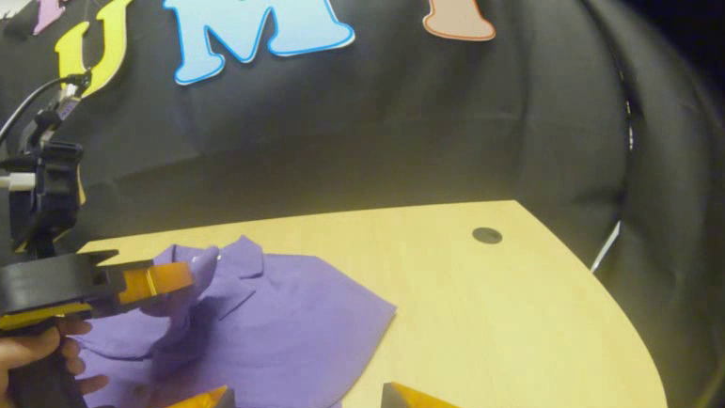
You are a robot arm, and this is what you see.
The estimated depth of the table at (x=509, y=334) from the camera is 11.3in.
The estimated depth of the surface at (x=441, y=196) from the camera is 24.5in.
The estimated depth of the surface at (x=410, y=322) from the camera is 12.6in.
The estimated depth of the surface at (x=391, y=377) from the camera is 9.8in.
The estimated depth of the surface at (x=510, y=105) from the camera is 21.3in.
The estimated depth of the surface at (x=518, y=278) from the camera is 15.0in.
